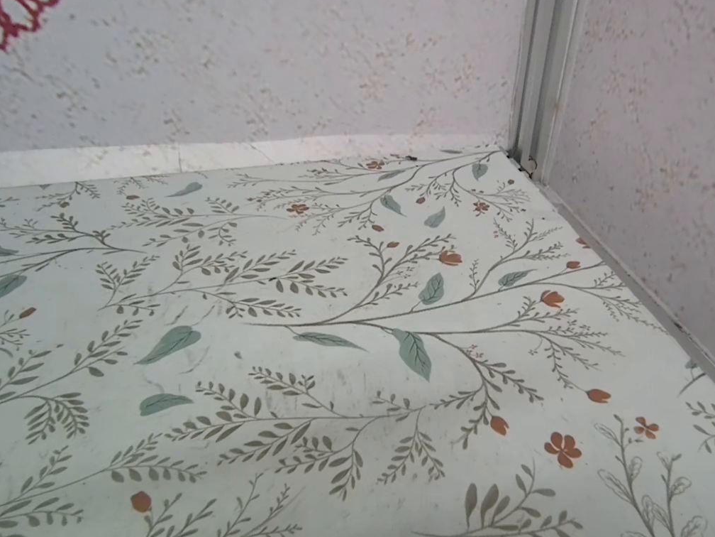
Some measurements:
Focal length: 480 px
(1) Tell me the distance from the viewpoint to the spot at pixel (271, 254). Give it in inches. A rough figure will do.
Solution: 13 inches
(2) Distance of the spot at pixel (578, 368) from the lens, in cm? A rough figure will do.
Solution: 24 centimetres
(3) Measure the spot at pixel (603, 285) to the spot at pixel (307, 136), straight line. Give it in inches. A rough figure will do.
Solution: 12 inches
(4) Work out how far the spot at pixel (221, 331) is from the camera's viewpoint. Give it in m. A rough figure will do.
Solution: 0.28 metres
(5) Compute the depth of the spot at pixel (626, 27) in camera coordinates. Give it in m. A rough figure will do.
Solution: 0.36 metres
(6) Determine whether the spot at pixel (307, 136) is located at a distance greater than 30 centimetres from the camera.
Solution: yes
